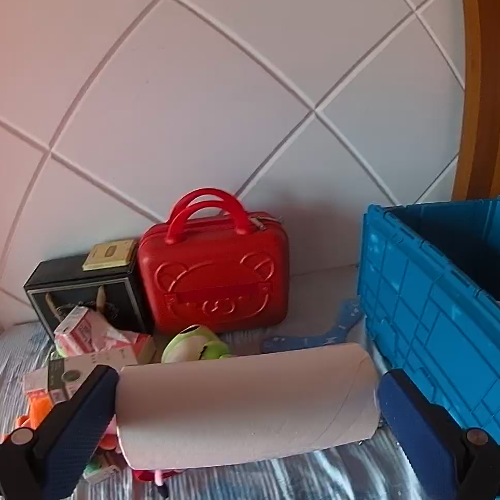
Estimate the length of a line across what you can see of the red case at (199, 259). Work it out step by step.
Physical span ≈ 28.8 cm
Edges: (138, 261), (288, 258)
Span in the image = √((288 - 138)² + (261 - 258)²) = 150 px
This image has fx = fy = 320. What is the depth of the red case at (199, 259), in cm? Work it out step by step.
Distance from the camera = focal length × physical span / span in the image = 320 × 28.8 / 150 = 61.4 cm
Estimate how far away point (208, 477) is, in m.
0.44
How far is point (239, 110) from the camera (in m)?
0.61
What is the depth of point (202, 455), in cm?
9.9
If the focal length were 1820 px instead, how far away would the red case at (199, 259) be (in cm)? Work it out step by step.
Distance from the camera = focal length × physical span / span in the image = 1820 × 28.8 / 150 = 349.4 cm
